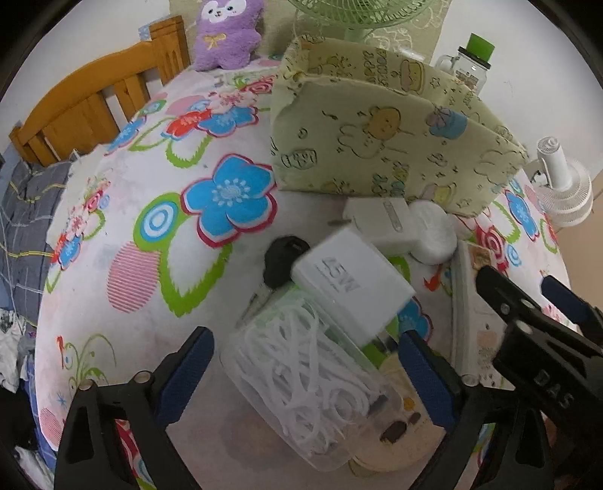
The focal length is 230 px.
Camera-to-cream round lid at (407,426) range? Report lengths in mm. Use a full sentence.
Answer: By my estimate, the cream round lid at (407,426) is 111 millimeters from the camera.
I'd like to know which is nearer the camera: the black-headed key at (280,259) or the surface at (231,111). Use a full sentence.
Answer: Between the surface at (231,111) and the black-headed key at (280,259), the nearer to the camera turns out to be the black-headed key at (280,259).
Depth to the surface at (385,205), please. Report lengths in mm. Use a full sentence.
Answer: From the viewpoint of this photo, the surface at (385,205) is 158 millimeters away.
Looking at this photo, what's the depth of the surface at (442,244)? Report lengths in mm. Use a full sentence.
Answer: The estimated depth of the surface at (442,244) from the camera is 158 millimeters.
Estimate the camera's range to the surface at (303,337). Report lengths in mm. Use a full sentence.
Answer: The range from the camera to the surface at (303,337) is 115 millimeters.
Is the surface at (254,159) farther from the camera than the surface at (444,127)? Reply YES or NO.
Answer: YES
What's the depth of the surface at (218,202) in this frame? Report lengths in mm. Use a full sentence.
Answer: By my estimate, the surface at (218,202) is 176 millimeters from the camera.
